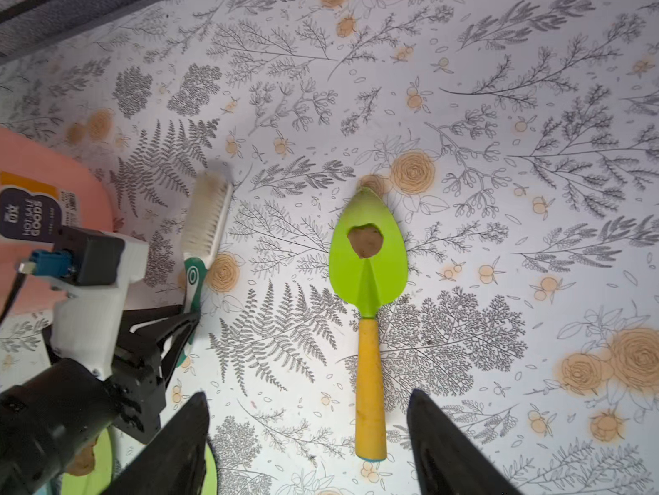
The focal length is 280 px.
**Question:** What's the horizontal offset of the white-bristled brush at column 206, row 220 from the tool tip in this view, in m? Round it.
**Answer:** Estimate: 0.11 meters left.

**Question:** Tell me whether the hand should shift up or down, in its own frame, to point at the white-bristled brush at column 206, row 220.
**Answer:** Go down.

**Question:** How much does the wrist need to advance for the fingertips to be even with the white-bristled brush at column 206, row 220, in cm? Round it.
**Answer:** 21 centimeters forward.

